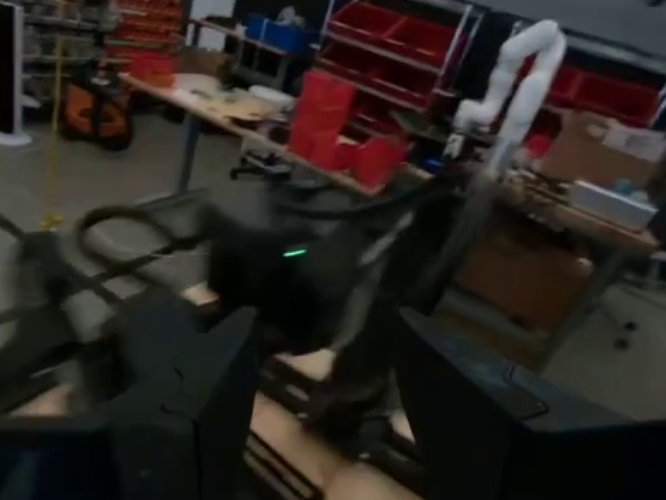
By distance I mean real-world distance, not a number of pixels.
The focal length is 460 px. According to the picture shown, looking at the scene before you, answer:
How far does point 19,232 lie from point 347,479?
92.94 inches

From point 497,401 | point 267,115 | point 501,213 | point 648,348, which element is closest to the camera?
point 497,401

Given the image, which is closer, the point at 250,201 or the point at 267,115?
the point at 250,201

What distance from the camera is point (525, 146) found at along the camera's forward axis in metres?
2.724

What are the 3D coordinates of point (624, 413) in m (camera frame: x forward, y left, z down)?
(2.648, -1.592, 0.897)

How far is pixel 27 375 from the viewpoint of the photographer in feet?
0.687

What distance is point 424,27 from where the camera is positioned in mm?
4215

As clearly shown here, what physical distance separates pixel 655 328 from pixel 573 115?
91.12 inches

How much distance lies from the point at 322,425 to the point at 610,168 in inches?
84.35

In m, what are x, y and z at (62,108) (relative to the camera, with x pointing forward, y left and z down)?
(3.518, 2.205, -1.159)

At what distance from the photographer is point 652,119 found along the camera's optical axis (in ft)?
13.609

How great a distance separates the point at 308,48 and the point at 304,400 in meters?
4.315

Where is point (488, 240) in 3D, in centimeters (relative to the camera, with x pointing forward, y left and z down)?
(229.2, -74.7, -4.4)

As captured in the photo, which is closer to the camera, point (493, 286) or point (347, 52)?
point (493, 286)

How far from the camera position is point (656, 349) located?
3464 millimetres

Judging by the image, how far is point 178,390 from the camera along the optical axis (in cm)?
6.4

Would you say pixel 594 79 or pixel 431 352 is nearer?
pixel 431 352

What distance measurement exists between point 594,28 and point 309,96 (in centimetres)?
330.1

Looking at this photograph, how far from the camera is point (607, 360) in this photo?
309.6cm

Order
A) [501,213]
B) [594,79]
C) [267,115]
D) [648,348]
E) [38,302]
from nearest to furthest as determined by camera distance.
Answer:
[38,302] → [501,213] → [267,115] → [648,348] → [594,79]

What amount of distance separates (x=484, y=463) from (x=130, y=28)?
4.720 meters

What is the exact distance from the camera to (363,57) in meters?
4.383

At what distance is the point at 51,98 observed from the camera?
3.537 metres
